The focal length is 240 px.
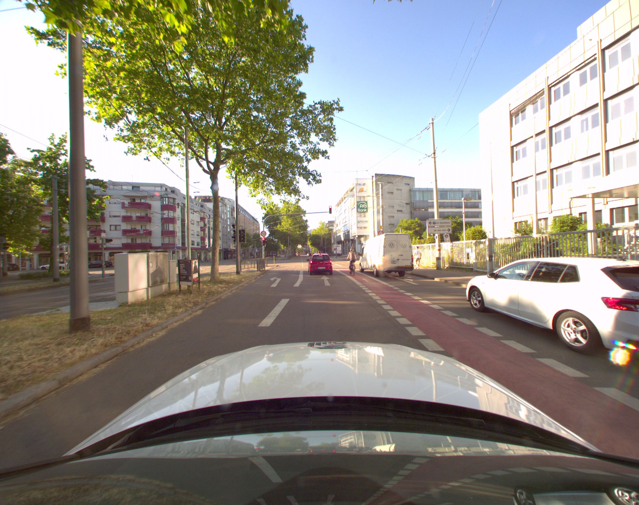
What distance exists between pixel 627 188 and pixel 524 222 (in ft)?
58.7

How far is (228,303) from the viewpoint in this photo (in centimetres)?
732

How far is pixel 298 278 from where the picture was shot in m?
14.3

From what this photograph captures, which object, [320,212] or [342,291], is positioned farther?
[320,212]

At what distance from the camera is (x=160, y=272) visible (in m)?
8.34

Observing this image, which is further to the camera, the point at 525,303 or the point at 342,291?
the point at 342,291

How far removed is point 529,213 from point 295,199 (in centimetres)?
3076

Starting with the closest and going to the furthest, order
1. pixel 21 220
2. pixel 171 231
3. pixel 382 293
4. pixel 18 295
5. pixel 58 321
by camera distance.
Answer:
pixel 58 321, pixel 382 293, pixel 18 295, pixel 21 220, pixel 171 231

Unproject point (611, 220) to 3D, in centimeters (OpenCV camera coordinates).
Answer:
(2607, -277, 2170)

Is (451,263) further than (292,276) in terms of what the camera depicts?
Yes

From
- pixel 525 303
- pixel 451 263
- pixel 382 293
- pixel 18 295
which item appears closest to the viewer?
pixel 525 303

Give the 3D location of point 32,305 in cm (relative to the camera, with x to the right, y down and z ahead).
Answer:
(-1039, 192, 851)

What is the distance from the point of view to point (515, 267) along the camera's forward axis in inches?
199

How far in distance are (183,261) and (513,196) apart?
125ft

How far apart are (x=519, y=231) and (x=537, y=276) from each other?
2747 cm

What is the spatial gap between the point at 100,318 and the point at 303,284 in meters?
7.56

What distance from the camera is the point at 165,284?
28.6 feet

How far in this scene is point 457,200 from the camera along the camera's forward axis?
78.0 metres

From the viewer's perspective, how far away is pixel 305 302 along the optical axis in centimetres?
749

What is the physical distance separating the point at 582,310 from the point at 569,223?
2693 centimetres

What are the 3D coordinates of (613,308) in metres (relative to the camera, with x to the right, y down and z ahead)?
(3.96, 0.77, 3.27)

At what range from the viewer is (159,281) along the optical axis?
27.1ft

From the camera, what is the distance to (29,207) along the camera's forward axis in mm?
20833
